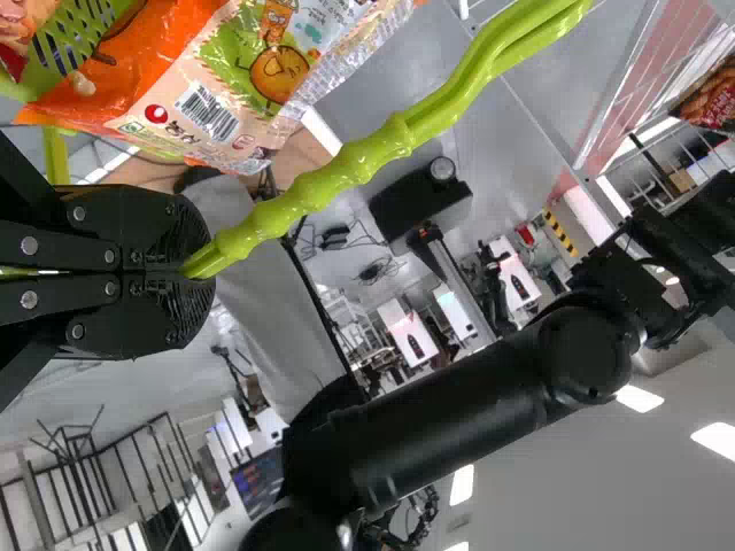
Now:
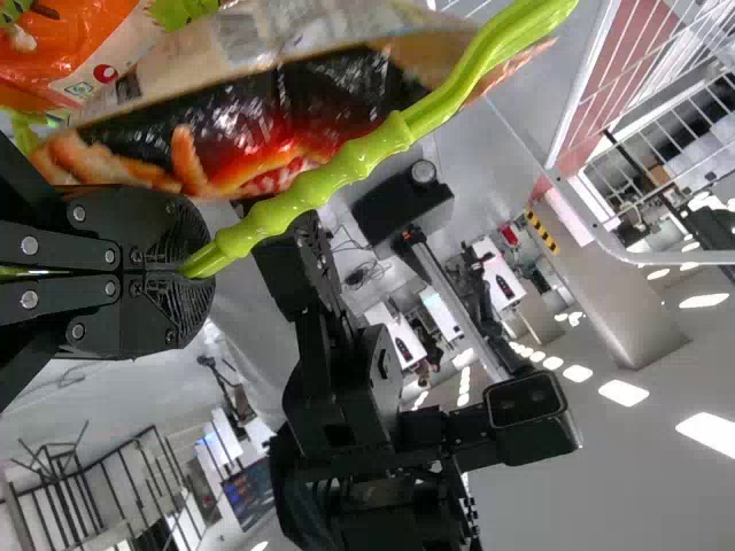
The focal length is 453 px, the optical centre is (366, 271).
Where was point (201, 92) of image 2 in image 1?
moved
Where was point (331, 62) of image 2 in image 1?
moved
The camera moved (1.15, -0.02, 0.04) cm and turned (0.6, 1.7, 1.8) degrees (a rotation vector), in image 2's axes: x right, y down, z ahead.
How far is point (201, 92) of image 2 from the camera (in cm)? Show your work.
Same point in image 1: it moved, so can't triangulate
Depth by eye ≈ 18.0 cm
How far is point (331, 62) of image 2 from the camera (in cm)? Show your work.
Same point in image 1: it moved, so can't triangulate
Depth by eye ≈ 18.9 cm
